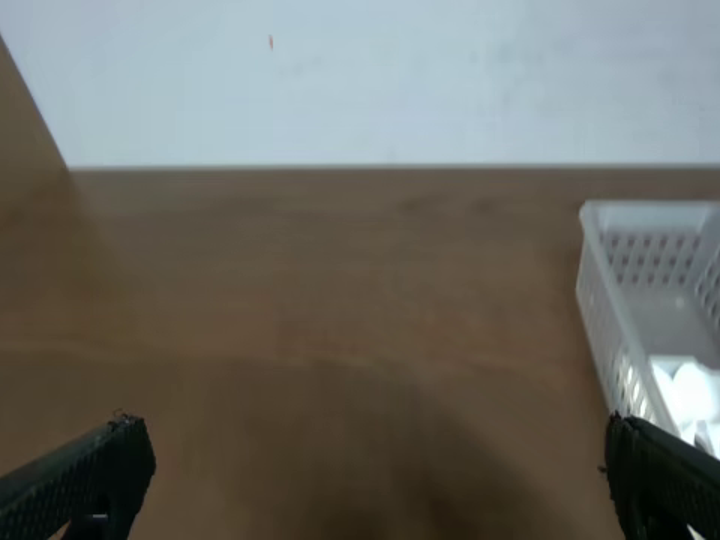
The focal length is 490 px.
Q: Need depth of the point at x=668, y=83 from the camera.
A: Around 55.7 cm
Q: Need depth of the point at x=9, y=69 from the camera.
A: Around 61.5 cm
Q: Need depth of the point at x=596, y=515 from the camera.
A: Around 29.9 cm
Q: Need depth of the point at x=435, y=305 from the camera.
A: Around 45.4 cm
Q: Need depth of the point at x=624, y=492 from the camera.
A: Around 8.6 cm
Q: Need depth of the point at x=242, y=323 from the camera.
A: Around 45.5 cm
